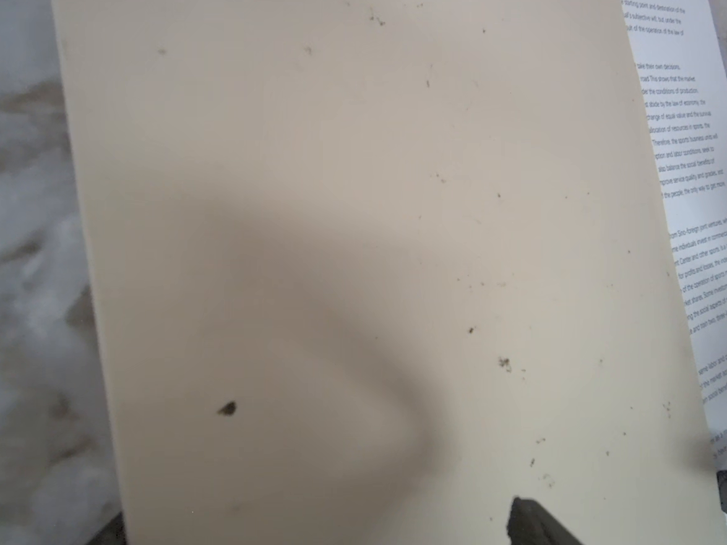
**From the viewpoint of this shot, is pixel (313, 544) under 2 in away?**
no

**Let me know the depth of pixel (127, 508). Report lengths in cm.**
8.9

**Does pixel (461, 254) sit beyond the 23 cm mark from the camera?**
no

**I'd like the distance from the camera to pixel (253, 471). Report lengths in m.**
0.098

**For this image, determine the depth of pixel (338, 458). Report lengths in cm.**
10.8

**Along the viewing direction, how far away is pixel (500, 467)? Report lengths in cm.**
13.1

